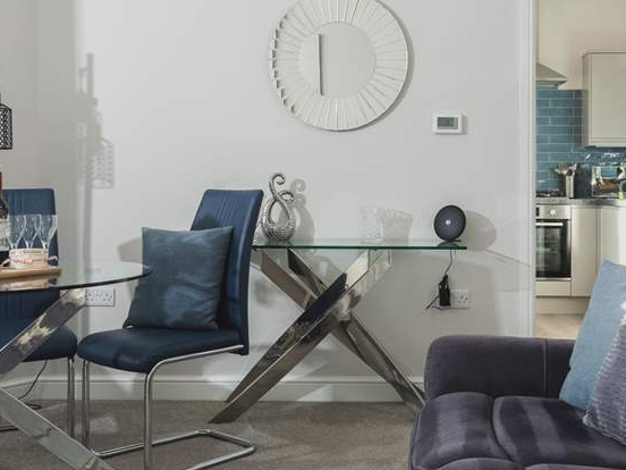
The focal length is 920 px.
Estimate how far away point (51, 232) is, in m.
2.994
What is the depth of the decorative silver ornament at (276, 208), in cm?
416.0
